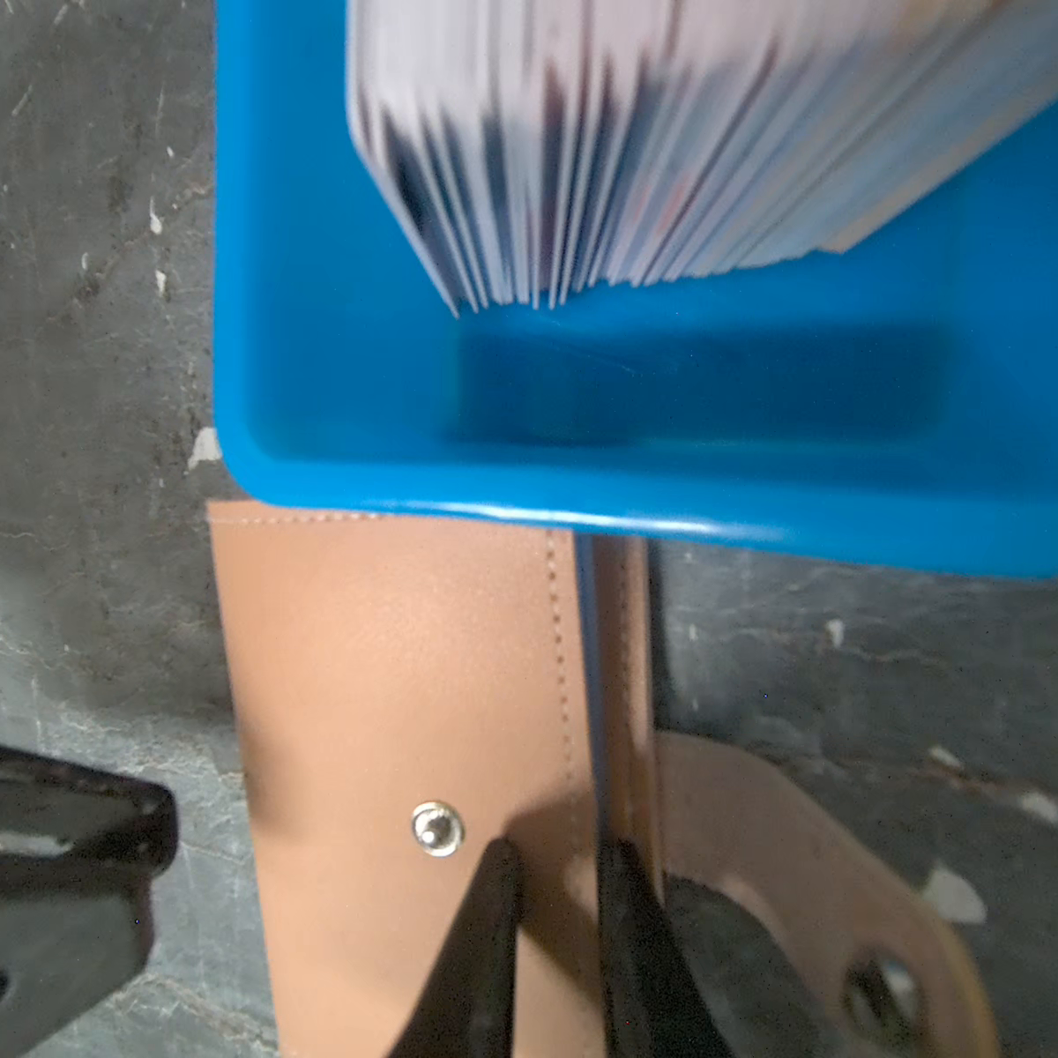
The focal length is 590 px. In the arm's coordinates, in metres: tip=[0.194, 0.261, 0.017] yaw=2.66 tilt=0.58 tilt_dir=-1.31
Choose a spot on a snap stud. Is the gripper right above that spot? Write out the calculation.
Snap stud: pixel (435, 828)
Where the gripper would land: (572, 868)
Error right in the picture ≈ -0.022 m
Error up in the picture ≈ 0.004 m
Picture right, in the arm's axes = (cos(yaw), sin(yaw)) = (cos(2.66), sin(2.66)) = (-0.886, 0.463)
Picture up, in the arm's axes = (-sin(yaw), cos(yaw)) = (-0.463, -0.886)
Move = error right × picture right + error up × picture up = -0.022 × (-0.886, 0.463) + 0.004 × (-0.463, -0.886) = (0.018, -0.014) m
New position = tip + move = (0.194, 0.261) + (0.018, -0.014) = (0.212, 0.247) m
Length of the move = √(0.018² + (-0.014)²) = 0.023 m
Lined up (within 0.02 m)? 0.023 ≥ 0.02, so no
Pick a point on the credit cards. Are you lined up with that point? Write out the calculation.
Credit cards: pixel (668, 137)
Where the gripper would land: (572, 868)
Error right in the picture ≈ 0.023 m
Error up in the picture ≈ 0.084 m
Picture right, in the arm's axes = (cos(yaw), sin(yaw)) = (cos(2.66), sin(2.66)) = (-0.886, 0.463)
Picture up, in the arm's axes = (-sin(yaw), cos(yaw)) = (-0.463, -0.886)
Move = error right × picture right + error up × picture up = 0.023 × (-0.886, 0.463) + 0.084 × (-0.463, -0.886) = (-0.059, -0.064) m
New position = tip + move = (0.194, 0.261) + (-0.059, -0.064) = (0.135, 0.197) m
Length of the move = √((-0.059)² + (-0.064)²) = 0.087 m
Lined up (within 0.02 m)? 0.087 ≥ 0.02, so no
